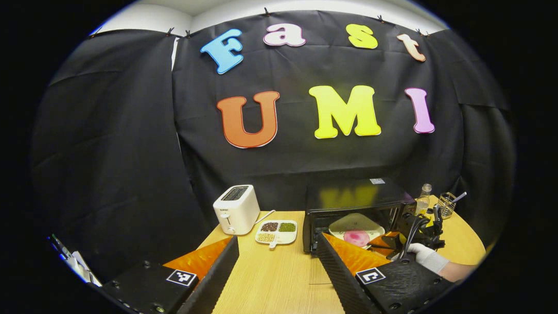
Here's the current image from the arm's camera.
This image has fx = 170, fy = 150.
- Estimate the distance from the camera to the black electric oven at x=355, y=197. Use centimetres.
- 41.9cm.
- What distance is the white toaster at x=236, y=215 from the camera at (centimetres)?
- 52.0cm.
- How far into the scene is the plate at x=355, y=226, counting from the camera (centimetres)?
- 44.0cm.
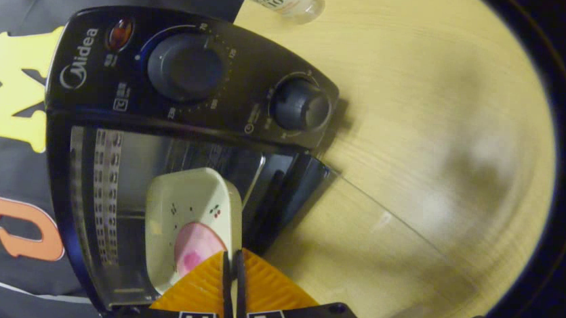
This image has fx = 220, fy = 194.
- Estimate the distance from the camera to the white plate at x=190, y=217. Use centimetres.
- 16.4cm.
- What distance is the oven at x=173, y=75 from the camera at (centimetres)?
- 7.5cm.
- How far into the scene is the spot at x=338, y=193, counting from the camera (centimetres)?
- 17.9cm.
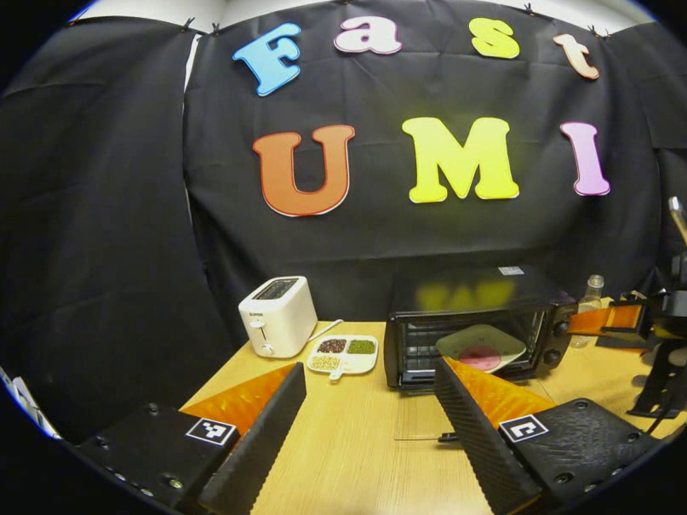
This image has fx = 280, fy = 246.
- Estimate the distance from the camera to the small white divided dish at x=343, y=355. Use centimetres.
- 56.0cm.
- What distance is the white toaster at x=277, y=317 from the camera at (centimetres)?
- 54.4cm.
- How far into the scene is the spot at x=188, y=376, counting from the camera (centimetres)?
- 67.5cm.
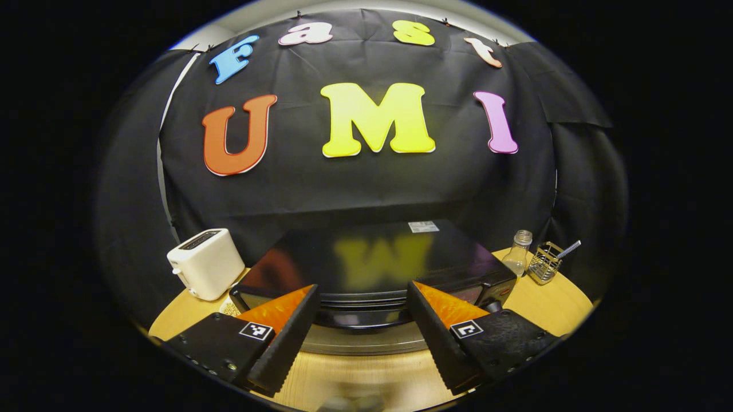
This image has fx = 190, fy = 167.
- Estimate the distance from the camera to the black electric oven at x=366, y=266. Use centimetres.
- 19.7cm.
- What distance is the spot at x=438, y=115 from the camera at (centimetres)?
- 49.0cm.
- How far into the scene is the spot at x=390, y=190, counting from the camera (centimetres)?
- 51.4cm.
